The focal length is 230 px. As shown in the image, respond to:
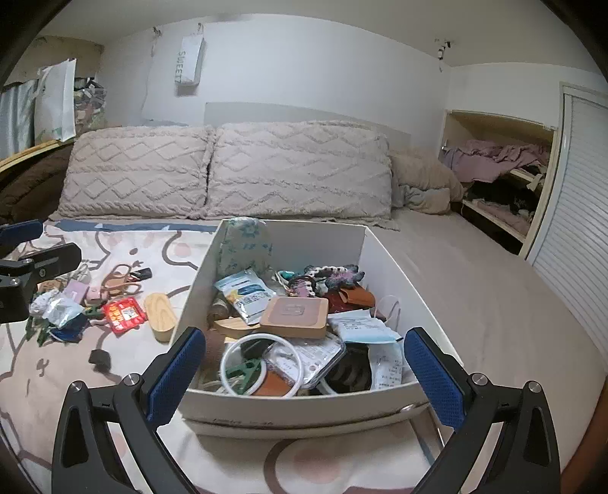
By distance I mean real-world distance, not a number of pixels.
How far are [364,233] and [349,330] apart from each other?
0.739 ft

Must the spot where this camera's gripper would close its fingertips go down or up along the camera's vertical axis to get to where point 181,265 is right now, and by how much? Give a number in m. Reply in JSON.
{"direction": "up", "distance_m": 0.029}

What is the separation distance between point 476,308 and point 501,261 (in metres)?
0.420

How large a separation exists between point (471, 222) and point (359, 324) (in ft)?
3.745

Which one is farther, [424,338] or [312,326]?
[312,326]

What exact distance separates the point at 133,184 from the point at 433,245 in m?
1.034

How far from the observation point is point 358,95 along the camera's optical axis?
3.303ft

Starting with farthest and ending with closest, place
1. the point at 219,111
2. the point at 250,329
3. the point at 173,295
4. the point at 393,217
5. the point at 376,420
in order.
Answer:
the point at 219,111 > the point at 393,217 > the point at 173,295 > the point at 250,329 > the point at 376,420

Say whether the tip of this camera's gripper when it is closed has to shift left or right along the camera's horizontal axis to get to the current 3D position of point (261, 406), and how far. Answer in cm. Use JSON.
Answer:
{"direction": "left", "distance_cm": 3.3}

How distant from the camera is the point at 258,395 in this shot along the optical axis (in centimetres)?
19.6

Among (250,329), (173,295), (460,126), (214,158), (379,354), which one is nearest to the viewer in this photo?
(379,354)

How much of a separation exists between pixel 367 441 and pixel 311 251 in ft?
1.049

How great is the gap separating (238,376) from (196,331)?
13.7cm

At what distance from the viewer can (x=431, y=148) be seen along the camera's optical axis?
46.93 inches

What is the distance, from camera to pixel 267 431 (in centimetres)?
17.3

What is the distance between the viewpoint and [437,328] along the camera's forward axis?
0.212m

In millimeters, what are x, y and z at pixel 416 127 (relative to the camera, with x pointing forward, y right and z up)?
(1121, 660, 797)

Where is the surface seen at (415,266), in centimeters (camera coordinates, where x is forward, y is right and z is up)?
(57.0, 28.9, -1.4)

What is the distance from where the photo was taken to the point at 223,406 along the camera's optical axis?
0.143 metres

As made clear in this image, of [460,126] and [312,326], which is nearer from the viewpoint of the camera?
[312,326]

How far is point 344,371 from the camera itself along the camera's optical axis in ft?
0.778

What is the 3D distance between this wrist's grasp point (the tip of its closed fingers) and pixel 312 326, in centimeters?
11.6

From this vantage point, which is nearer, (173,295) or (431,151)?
(173,295)

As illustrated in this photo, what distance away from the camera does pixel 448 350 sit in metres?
0.188

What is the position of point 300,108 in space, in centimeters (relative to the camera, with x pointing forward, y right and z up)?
(102.1, -2.7, 78.4)

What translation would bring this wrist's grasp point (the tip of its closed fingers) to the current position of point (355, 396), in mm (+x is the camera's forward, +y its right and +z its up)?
(19, 35, -61)

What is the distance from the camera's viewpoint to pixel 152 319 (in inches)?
10.96
